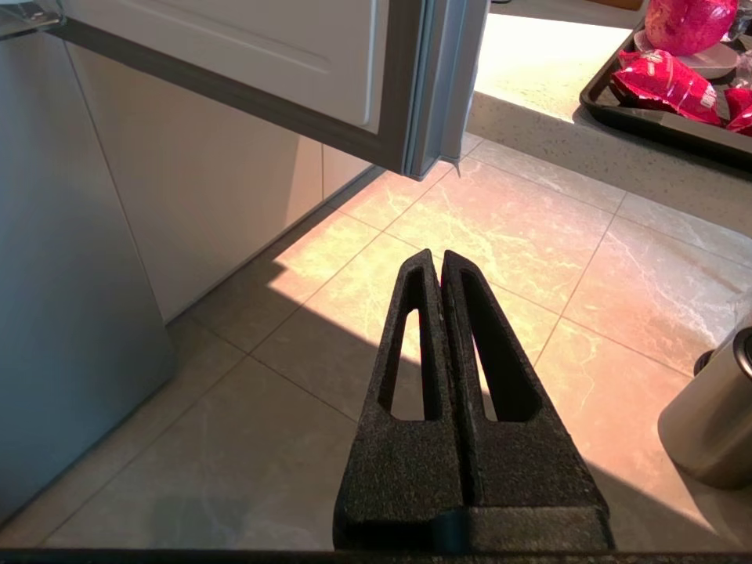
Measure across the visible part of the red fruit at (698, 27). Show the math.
Real size ≈ 8.1 cm
Endpoints: (645, 27), (728, 27)
Size in pixels = 728 − 645 = 83 px
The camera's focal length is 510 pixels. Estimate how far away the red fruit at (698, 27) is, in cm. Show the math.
Distance from the camera = focal length × real size ÷ size in pixels = 510 × 8.1 ÷ 83 = 49.8 cm
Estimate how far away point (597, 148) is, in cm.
42.0
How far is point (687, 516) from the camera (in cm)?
105.2
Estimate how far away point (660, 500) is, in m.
1.070
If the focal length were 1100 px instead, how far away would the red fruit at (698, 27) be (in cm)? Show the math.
Distance from the camera = focal length × real size ÷ size in pixels = 1100 × 8.1 ÷ 83 = 107.3 cm
